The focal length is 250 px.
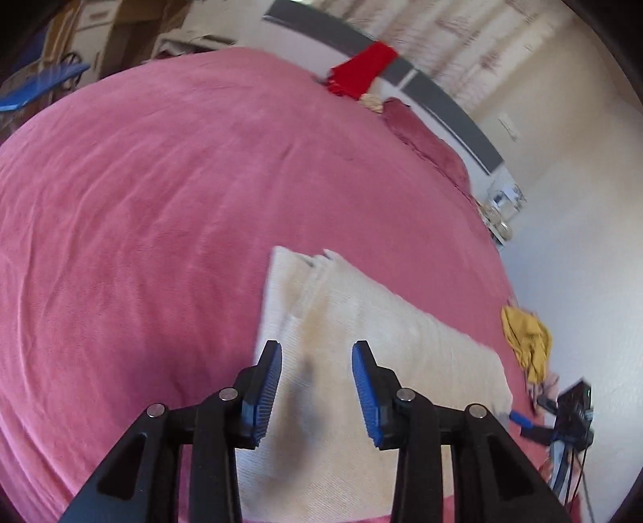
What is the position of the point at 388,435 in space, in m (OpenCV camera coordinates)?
(0.023, 0.049, 0.065)

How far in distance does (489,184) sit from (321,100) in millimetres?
1587

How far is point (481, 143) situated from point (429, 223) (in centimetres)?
148.9

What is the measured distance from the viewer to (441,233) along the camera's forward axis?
0.55 m

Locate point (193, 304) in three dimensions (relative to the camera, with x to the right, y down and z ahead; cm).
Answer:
(-9.0, 1.8, 16.8)

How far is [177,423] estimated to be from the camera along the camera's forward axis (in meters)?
0.07

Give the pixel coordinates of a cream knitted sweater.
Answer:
(361, 329)

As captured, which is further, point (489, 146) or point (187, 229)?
point (489, 146)

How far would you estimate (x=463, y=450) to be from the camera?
2.11 inches

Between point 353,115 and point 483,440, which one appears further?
point 353,115

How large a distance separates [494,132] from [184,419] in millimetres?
2206

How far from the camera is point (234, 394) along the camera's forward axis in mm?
80

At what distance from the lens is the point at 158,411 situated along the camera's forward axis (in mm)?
65

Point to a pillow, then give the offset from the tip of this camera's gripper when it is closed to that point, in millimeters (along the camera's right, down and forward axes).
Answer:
[425,136], offset (634, -866, 1027)

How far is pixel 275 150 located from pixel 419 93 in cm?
141.5

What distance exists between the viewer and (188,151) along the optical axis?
26.5 cm

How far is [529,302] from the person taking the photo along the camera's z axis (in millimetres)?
1369

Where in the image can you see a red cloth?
[361,68]

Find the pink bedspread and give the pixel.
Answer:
(140, 200)

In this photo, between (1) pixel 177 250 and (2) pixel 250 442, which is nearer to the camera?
(2) pixel 250 442

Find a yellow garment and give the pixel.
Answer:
[527, 342]

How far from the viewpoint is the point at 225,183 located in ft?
0.87
